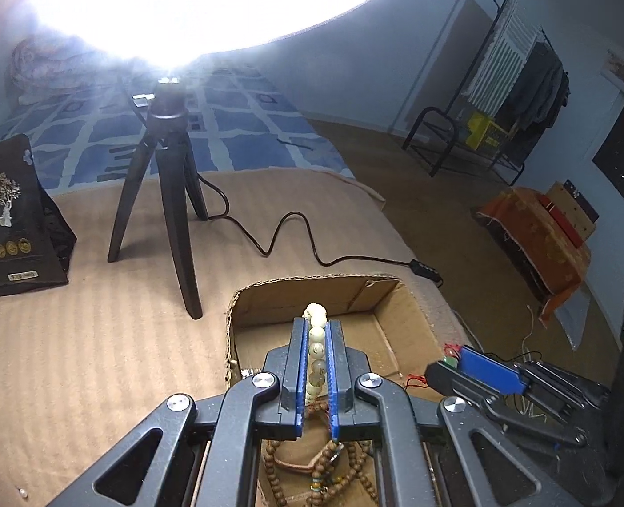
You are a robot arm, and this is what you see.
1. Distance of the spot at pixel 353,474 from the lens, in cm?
16.5
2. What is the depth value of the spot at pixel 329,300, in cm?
25.4
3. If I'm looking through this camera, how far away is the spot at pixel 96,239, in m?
0.247
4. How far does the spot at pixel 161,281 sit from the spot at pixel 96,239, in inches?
4.3
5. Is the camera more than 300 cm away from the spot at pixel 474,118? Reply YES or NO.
NO.
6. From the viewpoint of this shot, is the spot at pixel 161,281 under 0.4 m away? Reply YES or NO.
YES.
